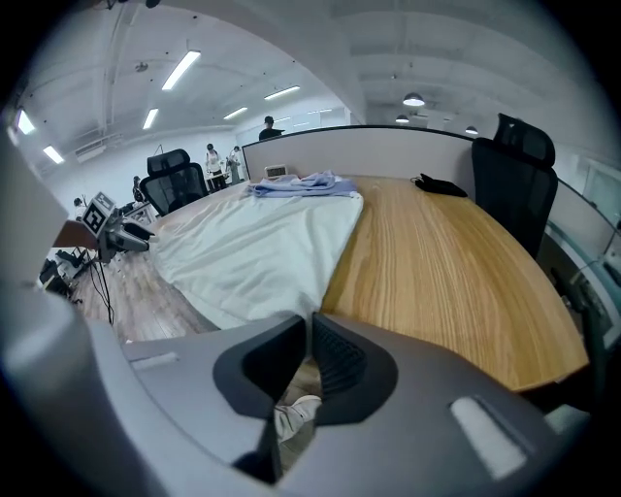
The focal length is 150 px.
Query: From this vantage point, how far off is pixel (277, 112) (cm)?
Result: approximately 413.0 cm
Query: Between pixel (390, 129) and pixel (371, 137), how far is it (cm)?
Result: approximately 9.9 cm
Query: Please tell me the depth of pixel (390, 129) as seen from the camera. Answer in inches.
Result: approximately 20.8 in
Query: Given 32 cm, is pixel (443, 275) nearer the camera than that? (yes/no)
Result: yes
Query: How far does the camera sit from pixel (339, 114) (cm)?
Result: approximately 376.4 cm
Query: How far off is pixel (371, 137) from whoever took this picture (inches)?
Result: approximately 23.0 in
